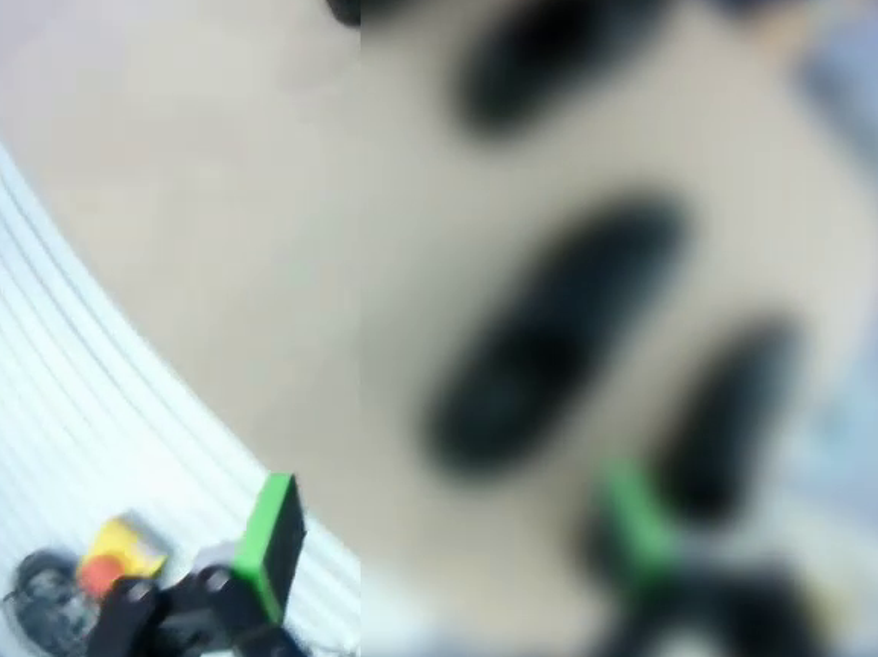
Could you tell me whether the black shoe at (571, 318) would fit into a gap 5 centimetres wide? No
